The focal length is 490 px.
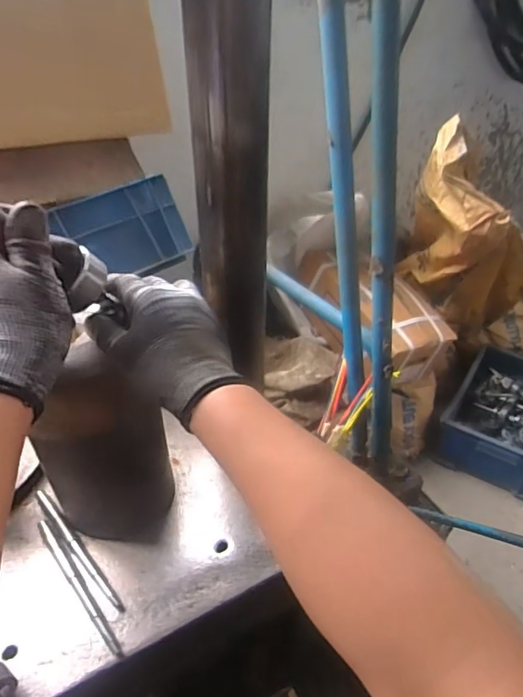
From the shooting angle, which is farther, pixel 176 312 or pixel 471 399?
pixel 471 399

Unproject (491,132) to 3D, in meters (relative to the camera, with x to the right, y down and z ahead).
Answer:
(0.645, -0.584, 1.362)

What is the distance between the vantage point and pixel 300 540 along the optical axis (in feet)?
0.952

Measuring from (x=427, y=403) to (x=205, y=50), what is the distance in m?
0.955

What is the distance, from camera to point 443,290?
3.955 feet

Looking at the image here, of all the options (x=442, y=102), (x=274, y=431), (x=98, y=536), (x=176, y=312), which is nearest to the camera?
(x=274, y=431)

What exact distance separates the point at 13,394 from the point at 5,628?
31.4 cm

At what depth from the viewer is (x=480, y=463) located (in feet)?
3.673

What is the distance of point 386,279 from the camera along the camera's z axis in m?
0.545

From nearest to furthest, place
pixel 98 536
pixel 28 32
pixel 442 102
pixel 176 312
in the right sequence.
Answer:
pixel 176 312 → pixel 98 536 → pixel 28 32 → pixel 442 102

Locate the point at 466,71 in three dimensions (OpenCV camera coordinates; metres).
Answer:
(0.500, -0.647, 1.205)

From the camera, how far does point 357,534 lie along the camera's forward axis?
26.7 cm

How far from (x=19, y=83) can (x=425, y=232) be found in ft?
2.966

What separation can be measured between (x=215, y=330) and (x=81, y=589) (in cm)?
32.2

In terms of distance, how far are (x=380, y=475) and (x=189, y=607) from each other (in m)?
0.321

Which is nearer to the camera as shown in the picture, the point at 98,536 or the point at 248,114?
the point at 248,114

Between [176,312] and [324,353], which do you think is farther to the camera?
[324,353]

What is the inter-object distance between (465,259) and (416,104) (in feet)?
1.387

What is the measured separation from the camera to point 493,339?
135.3cm

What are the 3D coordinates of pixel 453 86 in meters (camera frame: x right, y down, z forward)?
(0.478, -0.622, 1.225)

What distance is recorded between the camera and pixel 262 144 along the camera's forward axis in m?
0.439

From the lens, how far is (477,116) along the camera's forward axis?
4.312 ft

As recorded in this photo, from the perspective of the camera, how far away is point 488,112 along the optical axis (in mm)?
1312
